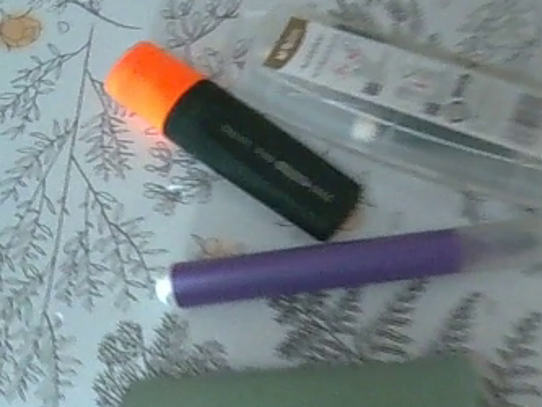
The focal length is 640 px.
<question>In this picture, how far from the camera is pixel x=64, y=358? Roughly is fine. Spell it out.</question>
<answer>Twenty-two centimetres</answer>
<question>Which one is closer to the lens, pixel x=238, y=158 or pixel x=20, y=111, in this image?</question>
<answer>Pixel x=238, y=158</answer>
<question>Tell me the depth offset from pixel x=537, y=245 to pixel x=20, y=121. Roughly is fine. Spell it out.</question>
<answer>Six centimetres</answer>
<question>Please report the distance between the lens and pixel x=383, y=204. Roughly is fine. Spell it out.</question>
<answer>Twenty-two centimetres</answer>
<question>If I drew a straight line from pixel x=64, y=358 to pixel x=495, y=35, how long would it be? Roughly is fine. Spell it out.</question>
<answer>Twenty centimetres</answer>
